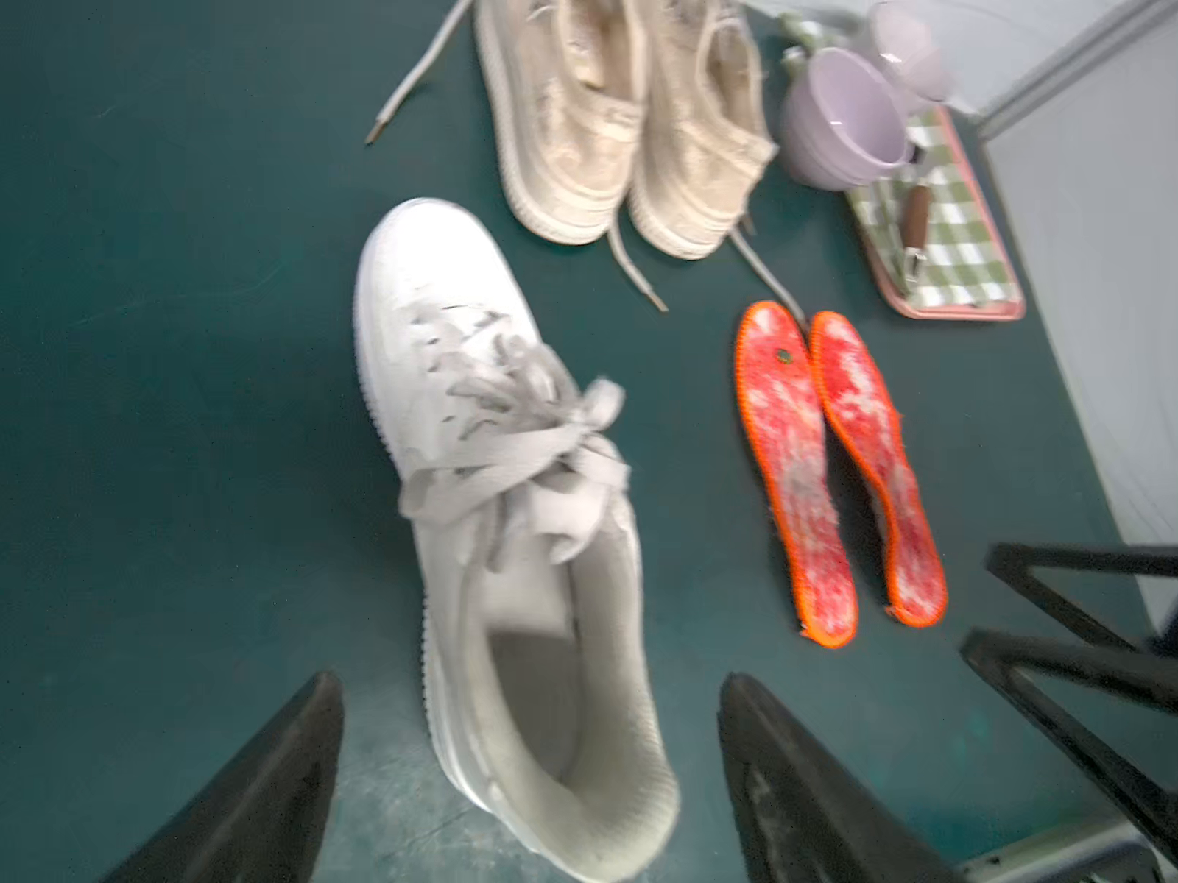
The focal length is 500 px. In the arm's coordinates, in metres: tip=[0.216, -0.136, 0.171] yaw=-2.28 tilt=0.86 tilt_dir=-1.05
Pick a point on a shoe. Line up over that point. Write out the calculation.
Shoe: at (498, 504)
Where the gripper would land: (452, 672)
Error right in the picture ~ 0.009 m
Error up in the picture ~ 0.049 m
Picture right, in the arm's axes = (cos(yaw), sin(yaw)) = (cos(-2.28), sin(-2.28)) = (-0.651, -0.759)
Picture up, in the arm's axes = (-sin(yaw), cos(yaw)) = (0.759, -0.651)
Move = error right * picture right + error up * picture up = 0.009 * (-0.651, -0.759) + 0.049 * (0.759, -0.651) = (0.031, -0.039) m
Goal = tip + move = (0.216, -0.136) + (0.031, -0.039) = (0.247, -0.175) m
Distance to move = sqrt(0.031**2 + (-0.039)**2) = 0.050 m
Already lined up (within 0.02 m)? 0.050 >= 0.02, so no
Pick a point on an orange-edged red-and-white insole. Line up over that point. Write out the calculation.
Orange-edged red-and-white insole: at (856, 399)
Where the gripper would land: (452, 672)
Error right in the picture ~ 0.330 m
Error up in the picture ~ 0.163 m
Picture right, in the arm's axes = (cos(yaw), sin(yaw)) = (cos(-2.28), sin(-2.28)) = (-0.651, -0.759)
Picture up, in the arm's axes = (-sin(yaw), cos(yaw)) = (0.759, -0.651)
Move = error right * picture right + error up * picture up = 0.330 * (-0.651, -0.759) + 0.163 * (0.759, -0.651) = (-0.091, -0.357) m
Goal = tip + move = (0.216, -0.136) + (-0.091, -0.357) = (0.125, -0.493) m
Distance to move = sqrt((-0.091)**2 + (-0.357)**2) = 0.368 m
Already lined up (within 0.02 m)? 0.368 >= 0.02, so no
